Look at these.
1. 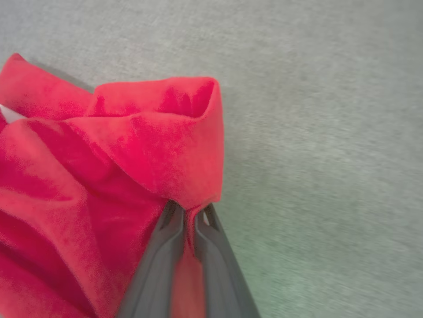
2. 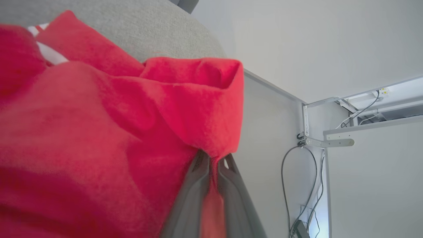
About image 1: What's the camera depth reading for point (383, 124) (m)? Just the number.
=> 0.148
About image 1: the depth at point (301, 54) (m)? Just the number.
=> 0.158
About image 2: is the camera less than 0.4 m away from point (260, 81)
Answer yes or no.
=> No.
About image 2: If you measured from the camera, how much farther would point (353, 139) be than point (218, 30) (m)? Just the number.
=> 0.275
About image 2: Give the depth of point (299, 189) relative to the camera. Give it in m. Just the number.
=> 0.915
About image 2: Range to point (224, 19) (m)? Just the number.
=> 0.544
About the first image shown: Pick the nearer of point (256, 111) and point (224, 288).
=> point (224, 288)
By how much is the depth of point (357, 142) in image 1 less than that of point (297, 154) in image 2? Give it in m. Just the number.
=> 0.827
